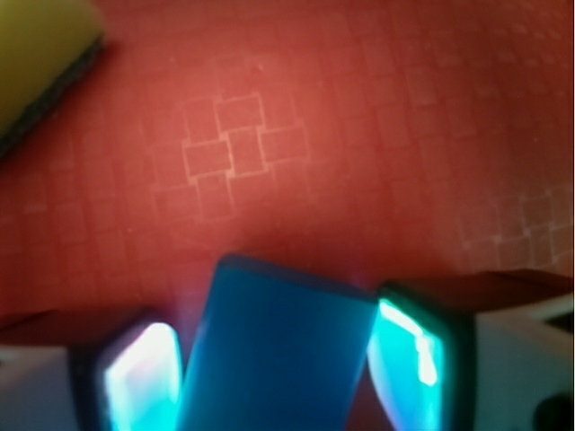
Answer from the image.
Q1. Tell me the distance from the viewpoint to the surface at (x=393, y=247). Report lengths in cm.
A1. about 8.6 centimetres

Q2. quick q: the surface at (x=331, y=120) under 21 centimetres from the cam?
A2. yes

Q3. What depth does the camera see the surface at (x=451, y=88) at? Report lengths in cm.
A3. about 8.6 centimetres

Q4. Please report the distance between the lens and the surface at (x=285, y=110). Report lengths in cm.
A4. about 8.5 centimetres

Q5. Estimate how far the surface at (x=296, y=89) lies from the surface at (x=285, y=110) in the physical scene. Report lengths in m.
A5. about 0.007 metres

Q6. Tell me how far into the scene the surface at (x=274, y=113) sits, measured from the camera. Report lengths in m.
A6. about 0.085 metres

